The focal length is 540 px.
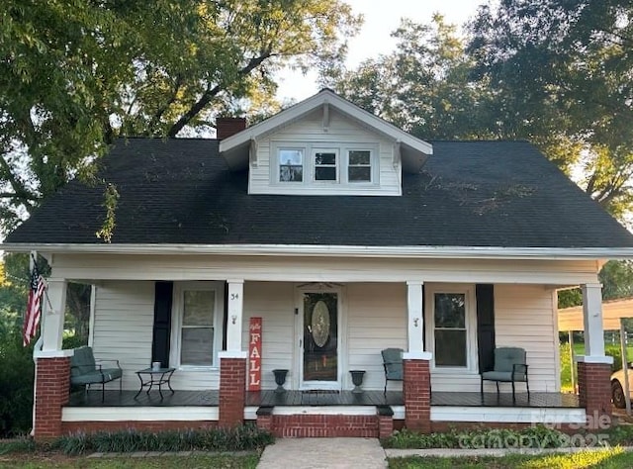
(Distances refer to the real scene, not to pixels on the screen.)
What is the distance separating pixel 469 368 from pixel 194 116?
1474 cm

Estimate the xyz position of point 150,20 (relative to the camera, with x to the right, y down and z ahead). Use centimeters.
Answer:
(-229, -296, 750)

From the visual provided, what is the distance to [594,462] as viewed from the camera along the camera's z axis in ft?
22.9

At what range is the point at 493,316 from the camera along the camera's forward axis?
10.9 metres

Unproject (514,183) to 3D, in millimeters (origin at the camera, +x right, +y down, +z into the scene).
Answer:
(4273, -1097, 11711)

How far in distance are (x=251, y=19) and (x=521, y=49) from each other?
9205 millimetres

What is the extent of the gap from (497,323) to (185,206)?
6597mm

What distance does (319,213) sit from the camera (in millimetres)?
10227

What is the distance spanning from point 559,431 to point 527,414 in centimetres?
52

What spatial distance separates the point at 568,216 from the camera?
10.1 m

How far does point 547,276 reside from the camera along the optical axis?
9227 mm

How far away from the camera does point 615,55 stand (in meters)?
15.5

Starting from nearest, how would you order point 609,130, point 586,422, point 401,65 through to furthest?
point 586,422, point 609,130, point 401,65

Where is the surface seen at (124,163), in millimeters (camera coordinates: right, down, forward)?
(-4402, -1618, 12438)

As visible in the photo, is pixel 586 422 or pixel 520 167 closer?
pixel 586 422

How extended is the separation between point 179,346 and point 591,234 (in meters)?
7.97

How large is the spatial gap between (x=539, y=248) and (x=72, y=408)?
26.2 feet

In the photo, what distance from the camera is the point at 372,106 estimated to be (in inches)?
1064

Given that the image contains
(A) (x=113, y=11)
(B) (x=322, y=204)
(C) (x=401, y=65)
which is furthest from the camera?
(C) (x=401, y=65)

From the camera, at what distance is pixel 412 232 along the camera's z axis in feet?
31.1

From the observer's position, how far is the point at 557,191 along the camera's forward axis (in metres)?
11.3

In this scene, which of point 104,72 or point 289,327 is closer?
point 104,72
